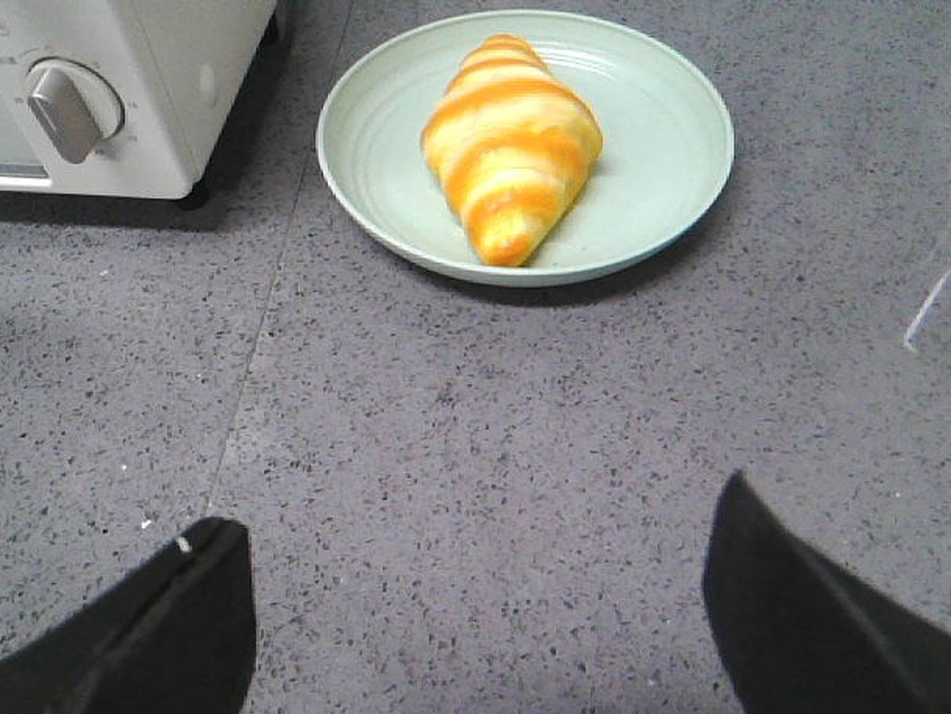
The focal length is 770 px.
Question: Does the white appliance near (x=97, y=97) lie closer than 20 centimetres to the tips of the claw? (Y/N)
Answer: N

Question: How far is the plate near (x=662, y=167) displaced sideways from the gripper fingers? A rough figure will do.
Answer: right by 4 inches

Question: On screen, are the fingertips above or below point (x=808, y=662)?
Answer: above

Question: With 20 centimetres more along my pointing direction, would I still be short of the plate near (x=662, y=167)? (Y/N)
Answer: Y

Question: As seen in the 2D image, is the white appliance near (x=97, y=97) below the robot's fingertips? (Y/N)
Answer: N

